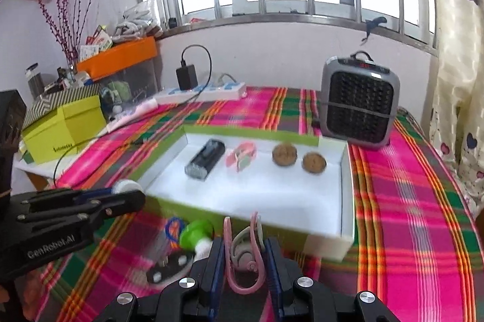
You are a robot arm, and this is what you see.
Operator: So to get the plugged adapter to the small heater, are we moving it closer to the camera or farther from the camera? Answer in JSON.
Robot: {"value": "closer"}
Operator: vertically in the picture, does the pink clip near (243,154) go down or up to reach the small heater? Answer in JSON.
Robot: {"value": "up"}
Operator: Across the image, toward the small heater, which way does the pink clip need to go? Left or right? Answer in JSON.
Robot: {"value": "right"}
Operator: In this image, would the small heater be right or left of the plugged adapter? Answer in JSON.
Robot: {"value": "right"}
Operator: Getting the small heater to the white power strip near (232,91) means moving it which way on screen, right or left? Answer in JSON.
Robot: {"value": "left"}
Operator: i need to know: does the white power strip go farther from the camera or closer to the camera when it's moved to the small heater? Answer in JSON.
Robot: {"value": "closer"}
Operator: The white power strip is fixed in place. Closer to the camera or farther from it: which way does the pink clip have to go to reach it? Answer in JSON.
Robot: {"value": "farther"}
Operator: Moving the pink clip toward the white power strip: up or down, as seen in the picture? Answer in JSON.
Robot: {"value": "up"}
